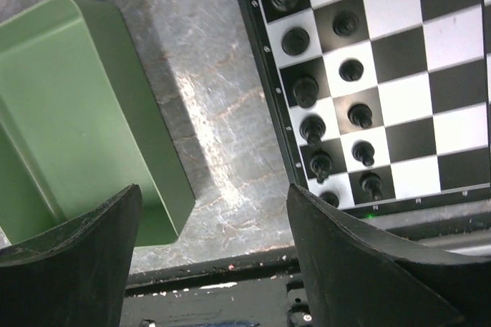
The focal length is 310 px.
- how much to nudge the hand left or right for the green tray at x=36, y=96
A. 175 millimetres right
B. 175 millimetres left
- B
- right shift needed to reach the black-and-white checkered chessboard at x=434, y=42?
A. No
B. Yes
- B
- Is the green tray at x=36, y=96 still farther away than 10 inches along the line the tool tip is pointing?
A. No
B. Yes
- A
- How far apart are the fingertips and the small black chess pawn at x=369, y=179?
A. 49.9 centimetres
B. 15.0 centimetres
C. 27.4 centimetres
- B
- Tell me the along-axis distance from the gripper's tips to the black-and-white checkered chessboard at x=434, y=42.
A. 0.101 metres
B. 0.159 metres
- A
